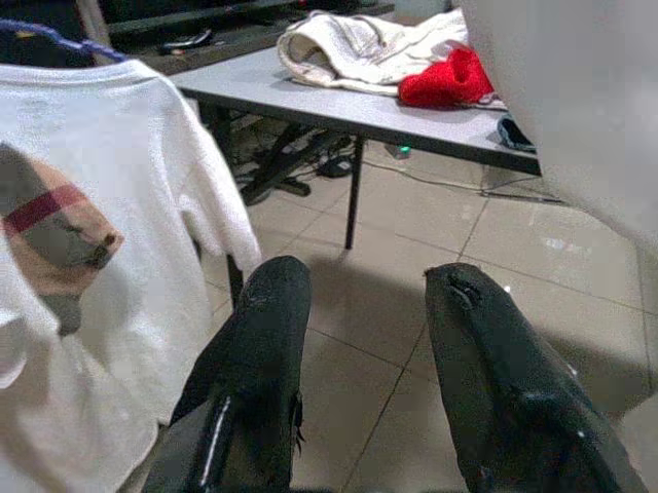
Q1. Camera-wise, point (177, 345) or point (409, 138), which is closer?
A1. point (409, 138)

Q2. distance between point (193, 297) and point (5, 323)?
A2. 0.255m

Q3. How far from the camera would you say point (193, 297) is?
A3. 0.570m

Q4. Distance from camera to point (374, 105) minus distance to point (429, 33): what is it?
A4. -0.182m

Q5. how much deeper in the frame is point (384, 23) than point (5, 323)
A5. 0.356m

